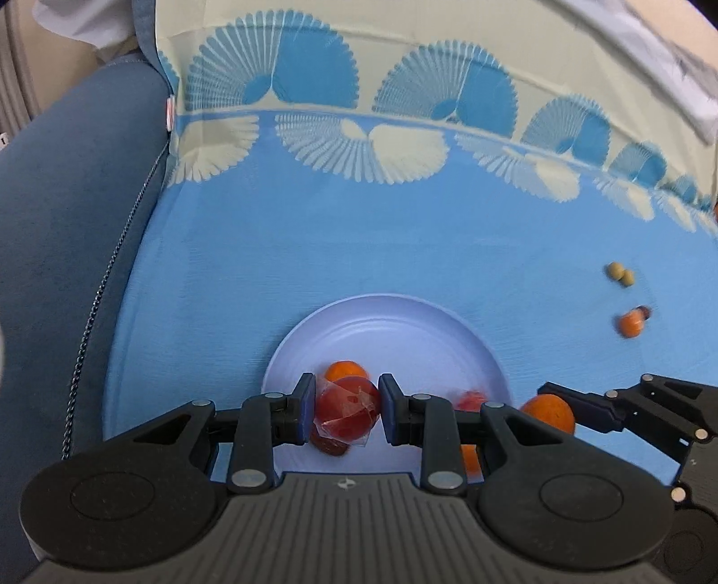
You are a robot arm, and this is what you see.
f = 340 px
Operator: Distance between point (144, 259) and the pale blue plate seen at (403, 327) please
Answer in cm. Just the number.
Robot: 26.6
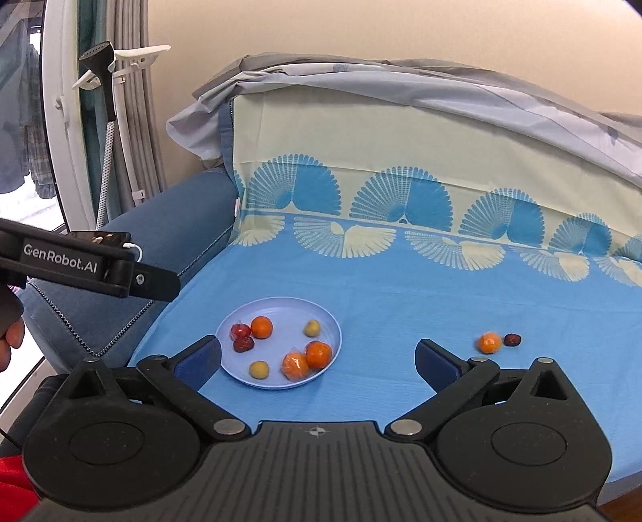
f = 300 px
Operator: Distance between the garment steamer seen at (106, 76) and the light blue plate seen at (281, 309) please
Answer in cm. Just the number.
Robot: 85.3
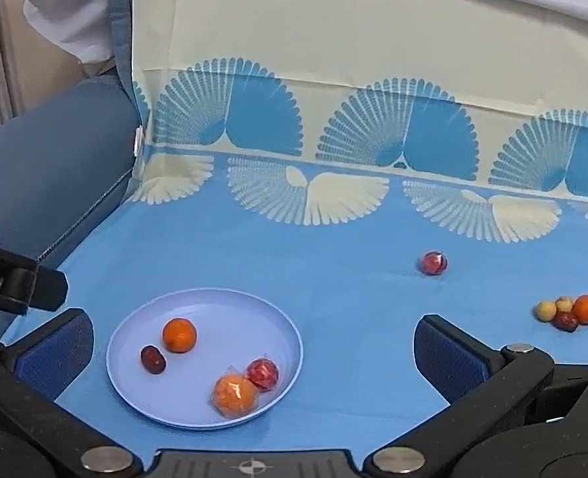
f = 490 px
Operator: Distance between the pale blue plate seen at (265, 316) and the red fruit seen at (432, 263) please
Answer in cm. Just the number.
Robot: 23.1
